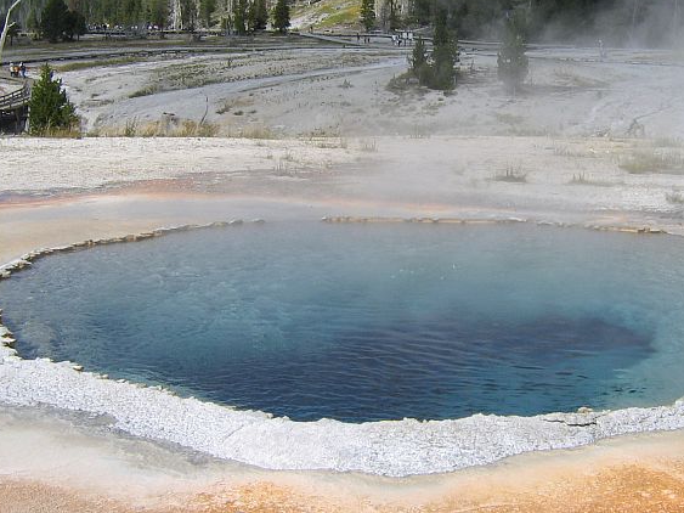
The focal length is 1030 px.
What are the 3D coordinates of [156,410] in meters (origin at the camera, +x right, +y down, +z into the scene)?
(-1.25, 1.04, 7.20)

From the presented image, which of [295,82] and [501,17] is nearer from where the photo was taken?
[295,82]

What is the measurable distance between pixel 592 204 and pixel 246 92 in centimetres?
2230

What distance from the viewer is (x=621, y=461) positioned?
6.28 metres

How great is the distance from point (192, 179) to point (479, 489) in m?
12.0

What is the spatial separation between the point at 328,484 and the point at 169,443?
119cm

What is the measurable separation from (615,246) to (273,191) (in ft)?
18.8

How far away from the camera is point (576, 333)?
30.9ft

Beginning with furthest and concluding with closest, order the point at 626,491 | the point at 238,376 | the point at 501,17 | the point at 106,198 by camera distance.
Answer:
1. the point at 501,17
2. the point at 106,198
3. the point at 238,376
4. the point at 626,491

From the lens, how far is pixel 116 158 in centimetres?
1919

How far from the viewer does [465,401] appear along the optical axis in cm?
775

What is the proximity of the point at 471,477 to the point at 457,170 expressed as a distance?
40.4 feet

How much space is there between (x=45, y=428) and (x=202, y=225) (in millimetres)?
7022

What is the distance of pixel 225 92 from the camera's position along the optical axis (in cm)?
3601

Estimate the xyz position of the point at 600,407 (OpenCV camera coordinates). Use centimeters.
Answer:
(191, 112, 752)

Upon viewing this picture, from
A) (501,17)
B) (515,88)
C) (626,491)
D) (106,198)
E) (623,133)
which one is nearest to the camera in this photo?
(626,491)

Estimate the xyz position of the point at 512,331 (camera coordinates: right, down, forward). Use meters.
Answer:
(1.58, 0.69, 9.47)

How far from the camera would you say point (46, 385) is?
7.69 m

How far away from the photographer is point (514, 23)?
32.6 m

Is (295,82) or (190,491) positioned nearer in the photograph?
(190,491)

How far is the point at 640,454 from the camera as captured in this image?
6389mm

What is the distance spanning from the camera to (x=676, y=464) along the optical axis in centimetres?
621

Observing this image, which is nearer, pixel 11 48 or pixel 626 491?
pixel 626 491
